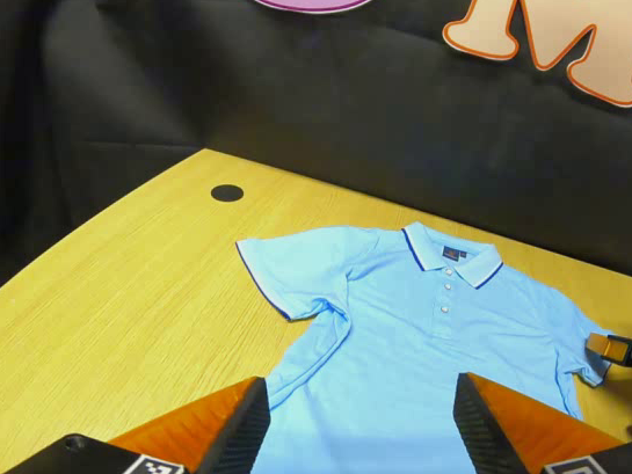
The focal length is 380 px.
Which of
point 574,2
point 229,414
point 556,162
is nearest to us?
point 229,414

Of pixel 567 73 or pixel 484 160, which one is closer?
pixel 567 73

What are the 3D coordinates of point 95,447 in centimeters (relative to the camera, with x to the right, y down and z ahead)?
(-6.5, 6.6, 7.5)

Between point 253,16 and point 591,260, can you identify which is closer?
point 253,16

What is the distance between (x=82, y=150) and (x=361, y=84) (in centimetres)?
64.8

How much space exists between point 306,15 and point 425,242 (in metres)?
0.433

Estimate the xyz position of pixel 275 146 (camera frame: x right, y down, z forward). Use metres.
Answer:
(-0.074, -0.179, 0.632)

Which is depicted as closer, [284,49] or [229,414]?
[229,414]

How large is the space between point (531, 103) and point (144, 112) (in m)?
0.685

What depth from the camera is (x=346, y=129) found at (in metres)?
0.574

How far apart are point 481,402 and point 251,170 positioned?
1.990 feet

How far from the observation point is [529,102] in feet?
1.478

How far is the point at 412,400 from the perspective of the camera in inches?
12.41

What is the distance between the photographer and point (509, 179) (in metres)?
0.535

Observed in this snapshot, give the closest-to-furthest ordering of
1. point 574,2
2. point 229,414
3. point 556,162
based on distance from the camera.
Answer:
point 229,414 → point 574,2 → point 556,162

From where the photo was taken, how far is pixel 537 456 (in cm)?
7.4

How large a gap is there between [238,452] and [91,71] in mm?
818

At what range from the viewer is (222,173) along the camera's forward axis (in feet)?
2.080

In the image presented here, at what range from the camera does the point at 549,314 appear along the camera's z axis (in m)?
0.428

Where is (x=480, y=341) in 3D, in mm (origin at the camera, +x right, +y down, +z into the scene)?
(186, 139, 382)

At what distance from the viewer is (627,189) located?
0.466 metres

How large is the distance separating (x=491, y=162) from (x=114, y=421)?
2.043 feet

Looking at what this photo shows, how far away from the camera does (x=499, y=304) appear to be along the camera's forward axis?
1.441 feet
